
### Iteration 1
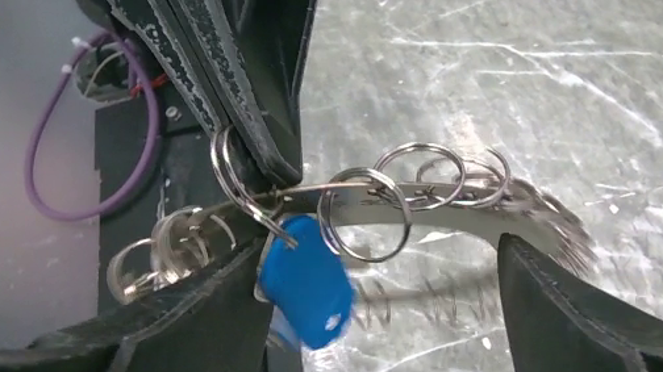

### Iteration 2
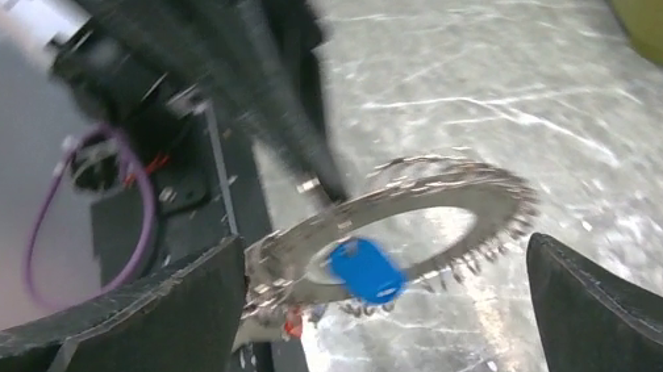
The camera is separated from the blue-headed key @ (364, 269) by 203 mm.

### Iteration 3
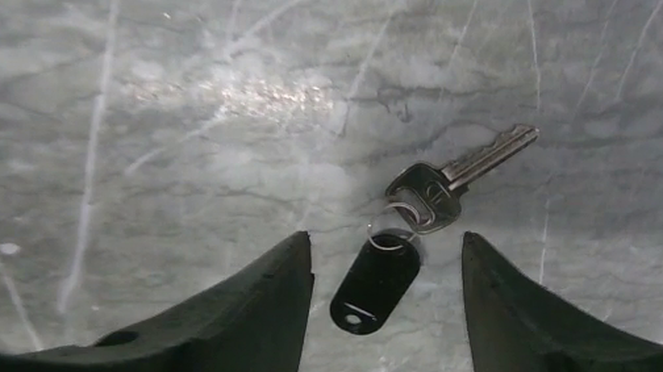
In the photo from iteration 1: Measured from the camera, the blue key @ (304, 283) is 124 mm away.
